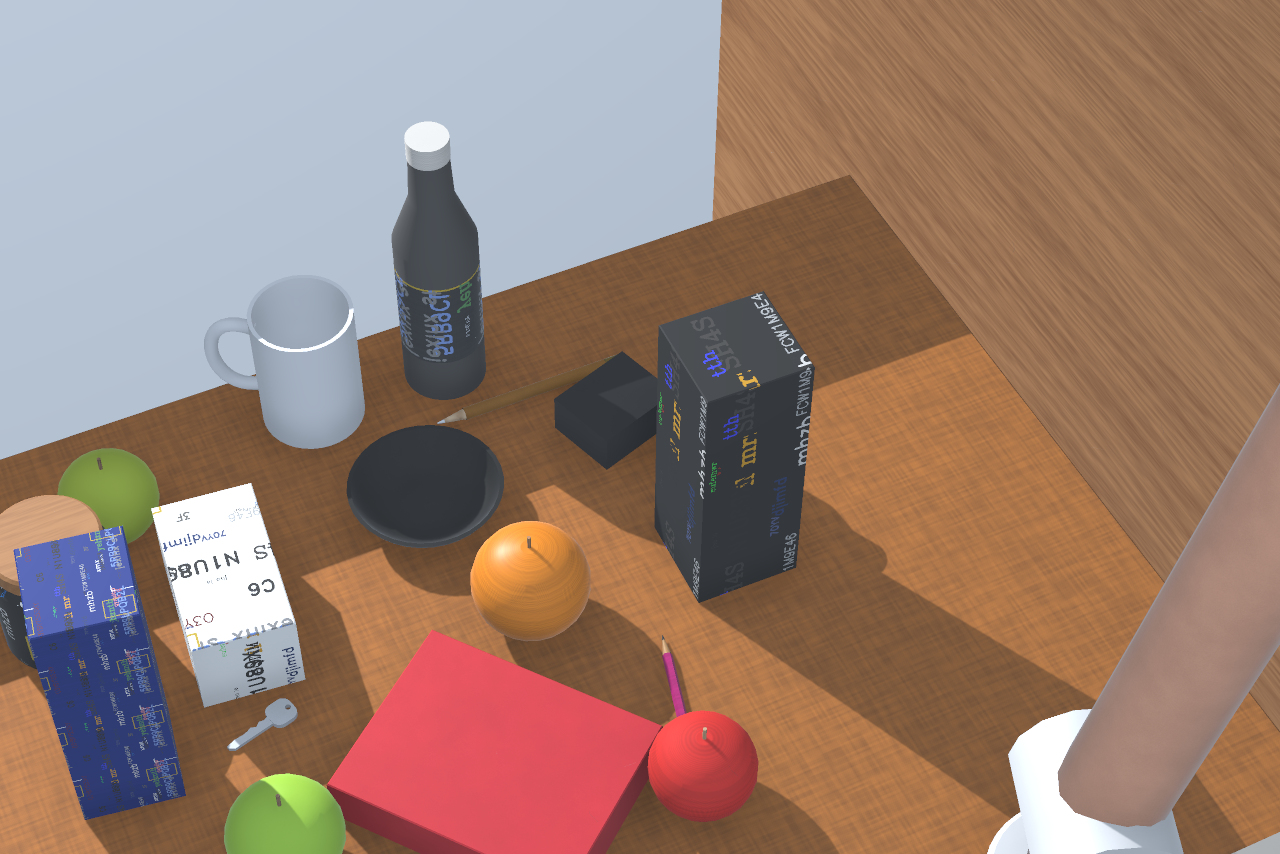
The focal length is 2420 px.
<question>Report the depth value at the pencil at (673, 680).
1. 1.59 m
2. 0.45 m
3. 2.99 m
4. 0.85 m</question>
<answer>1</answer>
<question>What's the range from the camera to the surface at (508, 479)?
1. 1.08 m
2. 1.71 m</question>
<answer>2</answer>
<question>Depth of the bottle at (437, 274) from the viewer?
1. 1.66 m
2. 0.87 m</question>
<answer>1</answer>
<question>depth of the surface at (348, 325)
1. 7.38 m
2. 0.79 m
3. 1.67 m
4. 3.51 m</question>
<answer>3</answer>
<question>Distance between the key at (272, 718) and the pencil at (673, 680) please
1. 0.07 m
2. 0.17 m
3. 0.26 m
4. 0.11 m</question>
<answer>3</answer>
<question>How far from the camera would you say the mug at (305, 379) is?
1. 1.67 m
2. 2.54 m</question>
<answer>1</answer>
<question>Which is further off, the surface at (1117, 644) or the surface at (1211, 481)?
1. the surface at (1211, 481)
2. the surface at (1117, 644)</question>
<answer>1</answer>
